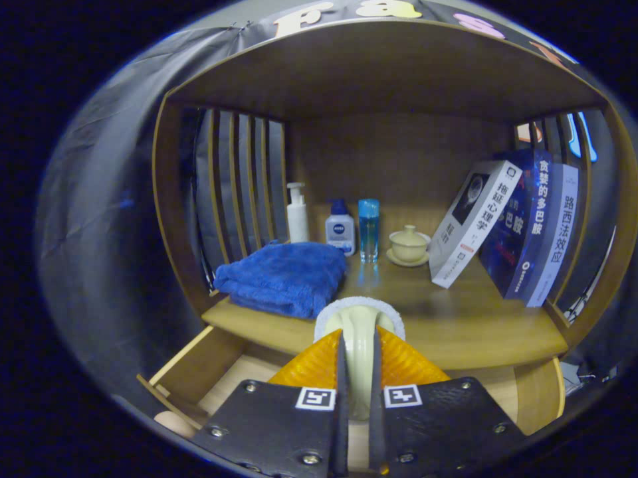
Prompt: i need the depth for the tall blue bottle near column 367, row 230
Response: 39.8 centimeters

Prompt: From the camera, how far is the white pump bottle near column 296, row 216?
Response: 45.2 centimeters

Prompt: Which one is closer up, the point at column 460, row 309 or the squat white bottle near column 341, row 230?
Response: The point at column 460, row 309

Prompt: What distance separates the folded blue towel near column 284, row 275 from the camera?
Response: 28.4 centimeters

